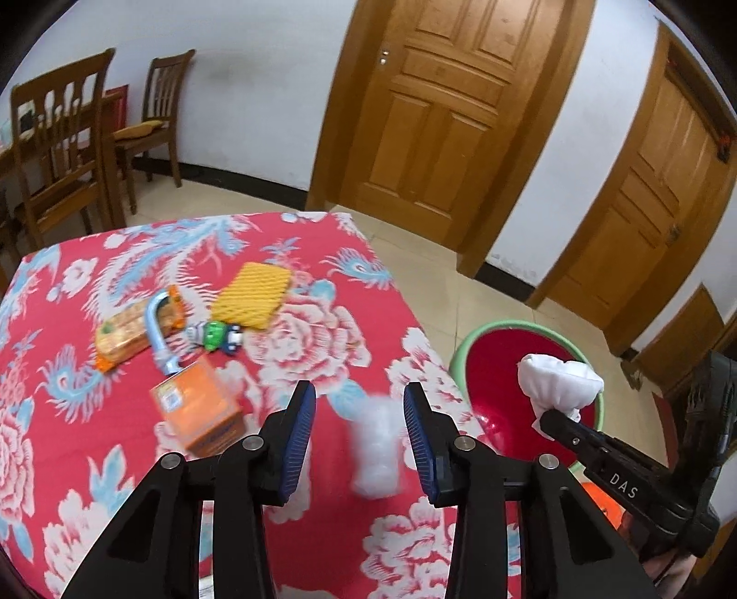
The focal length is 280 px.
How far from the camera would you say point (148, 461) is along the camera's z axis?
141 millimetres

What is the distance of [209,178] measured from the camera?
1465mm

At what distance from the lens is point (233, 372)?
0.697ft

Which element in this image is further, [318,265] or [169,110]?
[169,110]

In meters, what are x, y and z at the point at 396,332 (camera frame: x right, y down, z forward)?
(0.035, 0.017, 0.288)

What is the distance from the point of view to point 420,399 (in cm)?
10.3

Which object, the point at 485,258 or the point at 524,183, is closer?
the point at 524,183

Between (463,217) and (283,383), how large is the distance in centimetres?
150.6

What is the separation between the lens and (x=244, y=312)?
0.23 m

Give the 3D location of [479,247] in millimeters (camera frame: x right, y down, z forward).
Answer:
(589, -343, 1316)

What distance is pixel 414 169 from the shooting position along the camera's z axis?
1.36m

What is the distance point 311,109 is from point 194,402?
142.0 centimetres

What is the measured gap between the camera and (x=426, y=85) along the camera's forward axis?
1030mm

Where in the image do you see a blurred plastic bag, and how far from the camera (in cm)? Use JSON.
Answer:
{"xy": [376, 454], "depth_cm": 16.6}

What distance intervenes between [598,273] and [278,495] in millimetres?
1987

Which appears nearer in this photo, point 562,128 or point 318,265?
point 318,265

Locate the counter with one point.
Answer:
(83,414)

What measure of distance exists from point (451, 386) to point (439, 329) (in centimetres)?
90.1

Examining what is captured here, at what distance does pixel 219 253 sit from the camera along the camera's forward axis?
0.995ft
